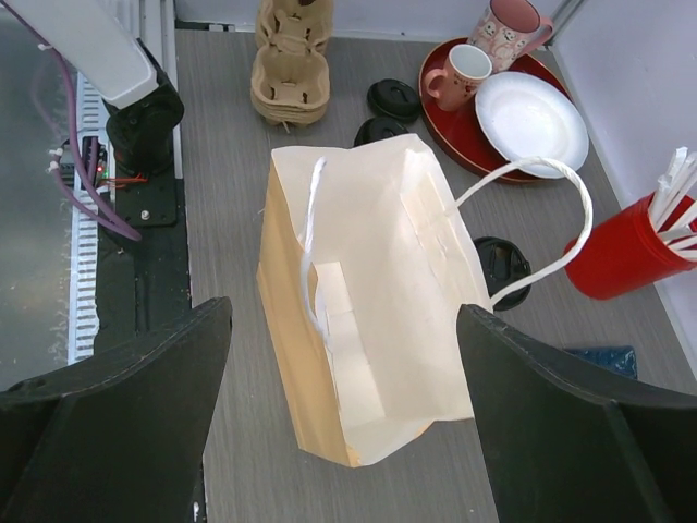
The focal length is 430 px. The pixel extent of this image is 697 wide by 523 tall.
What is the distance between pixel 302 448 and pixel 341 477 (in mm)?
62

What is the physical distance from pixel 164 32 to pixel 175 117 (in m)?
0.269

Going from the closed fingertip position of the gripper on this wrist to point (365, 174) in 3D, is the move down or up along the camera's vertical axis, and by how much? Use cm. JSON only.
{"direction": "up", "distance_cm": 8.3}

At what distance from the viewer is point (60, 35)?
0.334 m

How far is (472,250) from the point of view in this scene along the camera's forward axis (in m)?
0.310

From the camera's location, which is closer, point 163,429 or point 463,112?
point 163,429

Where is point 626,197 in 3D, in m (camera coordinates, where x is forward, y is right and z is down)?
(0.746, 0.488, -0.112)

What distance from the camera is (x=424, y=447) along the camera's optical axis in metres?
0.506

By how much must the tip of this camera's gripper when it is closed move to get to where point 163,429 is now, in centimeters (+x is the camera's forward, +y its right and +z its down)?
(-5.3, -4.0, 2.1)

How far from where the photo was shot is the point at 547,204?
69.2cm

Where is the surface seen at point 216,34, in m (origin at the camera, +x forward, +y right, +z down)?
(0.664, -0.210, -0.356)

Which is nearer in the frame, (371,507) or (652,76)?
(371,507)

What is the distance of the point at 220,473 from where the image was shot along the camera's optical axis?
17.66 inches

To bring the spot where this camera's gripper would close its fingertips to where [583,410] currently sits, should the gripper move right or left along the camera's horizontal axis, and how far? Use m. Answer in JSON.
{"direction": "right", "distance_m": 0.041}

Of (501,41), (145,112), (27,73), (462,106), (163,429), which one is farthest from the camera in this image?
(462,106)

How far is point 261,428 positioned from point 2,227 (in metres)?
0.377

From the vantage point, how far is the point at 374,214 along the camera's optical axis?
1.304ft

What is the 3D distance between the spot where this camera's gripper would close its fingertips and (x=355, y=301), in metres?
0.382

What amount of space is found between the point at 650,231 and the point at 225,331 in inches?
21.88

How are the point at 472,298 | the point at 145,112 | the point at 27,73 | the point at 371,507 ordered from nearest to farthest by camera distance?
the point at 472,298
the point at 145,112
the point at 371,507
the point at 27,73

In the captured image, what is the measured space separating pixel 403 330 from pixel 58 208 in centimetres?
43.4

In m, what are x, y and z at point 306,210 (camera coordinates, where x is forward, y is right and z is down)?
(0.261, -0.027, -0.031)

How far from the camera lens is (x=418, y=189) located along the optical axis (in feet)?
1.104

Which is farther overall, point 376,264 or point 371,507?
point 371,507

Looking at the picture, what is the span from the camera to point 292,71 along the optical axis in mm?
609

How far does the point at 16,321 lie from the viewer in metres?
0.455

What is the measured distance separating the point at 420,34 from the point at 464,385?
74.0cm
